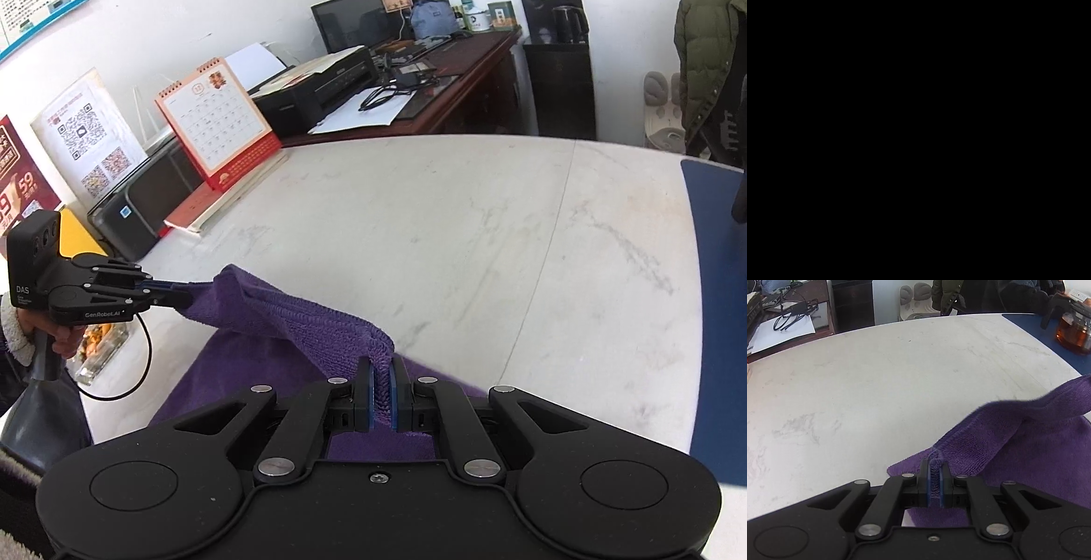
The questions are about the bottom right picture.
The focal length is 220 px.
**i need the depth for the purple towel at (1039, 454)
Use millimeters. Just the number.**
249

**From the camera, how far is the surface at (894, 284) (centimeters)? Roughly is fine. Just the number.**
163

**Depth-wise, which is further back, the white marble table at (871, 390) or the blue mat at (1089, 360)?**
blue mat

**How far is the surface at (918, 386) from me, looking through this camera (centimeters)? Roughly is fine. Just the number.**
34

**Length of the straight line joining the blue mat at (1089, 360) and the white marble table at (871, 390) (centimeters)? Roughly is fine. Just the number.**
56

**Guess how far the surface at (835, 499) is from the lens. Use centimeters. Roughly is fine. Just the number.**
8

